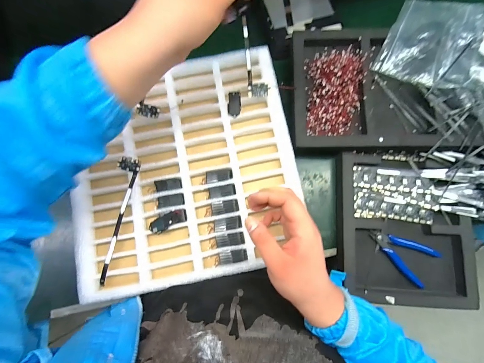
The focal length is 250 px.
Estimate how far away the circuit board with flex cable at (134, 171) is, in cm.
35.9
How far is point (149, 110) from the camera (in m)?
0.38
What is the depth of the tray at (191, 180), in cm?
39.0
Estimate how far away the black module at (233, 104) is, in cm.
38.7
